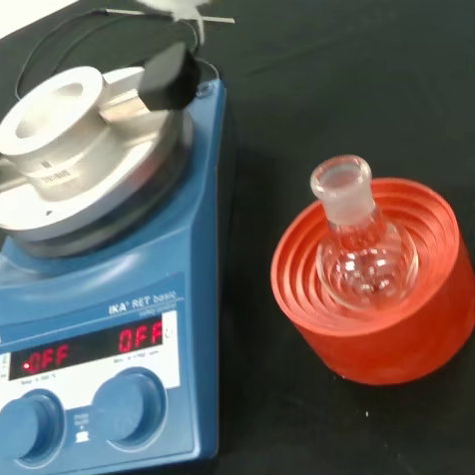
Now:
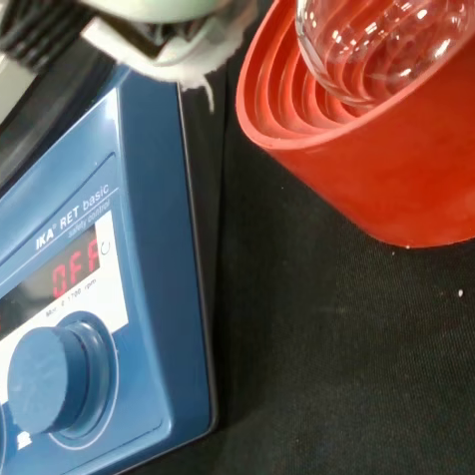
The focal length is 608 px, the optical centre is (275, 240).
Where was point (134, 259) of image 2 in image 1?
[189, 348]
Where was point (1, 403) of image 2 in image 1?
[65, 409]
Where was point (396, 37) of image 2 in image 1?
[366, 277]
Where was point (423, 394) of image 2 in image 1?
[339, 463]
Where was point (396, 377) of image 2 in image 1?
[326, 450]
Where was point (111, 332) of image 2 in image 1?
[165, 388]
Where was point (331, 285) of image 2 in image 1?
[295, 385]
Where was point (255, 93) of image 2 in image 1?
[281, 269]
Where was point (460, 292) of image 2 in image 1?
[366, 413]
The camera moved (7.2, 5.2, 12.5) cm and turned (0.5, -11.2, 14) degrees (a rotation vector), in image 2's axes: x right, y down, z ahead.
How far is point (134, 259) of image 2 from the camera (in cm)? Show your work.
Match in image 1: (189, 348)
Lens distortion: small
Without the rotation = (189, 348) rotated by (-0.5, 11.2, -14) degrees = (336, 356)
Parallax in x = 336 − 134 = 202 px
Pixels from centre = 336 − 275 = 61 px
Depth = (focal length × move right − pixels from centre × move ahead) / parallax = (608 × 7.2 − 61 × 12.5) / 202 = (4377.6 − 762.5) / 202 = 3615.1 / 202 = 17.9 cm
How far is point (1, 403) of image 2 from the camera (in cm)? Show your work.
Match in image 1: (65, 409)
Lens distortion: small
Without the rotation = (65, 409) rotated by (-0.5, 11.2, -14) degrees = (235, 438)
Parallax in x = 235 − 1 = 234 px
Pixels from centre = 235 − 275 = -40 px
Depth = (focal length × move right − pixels from centre × move ahead) / parallax = (608 × 7.2 − (-40) × 12.5) / 234 = (4377.6 − (-500)) / 234 = 4877.6 / 234 = 20.8 cm
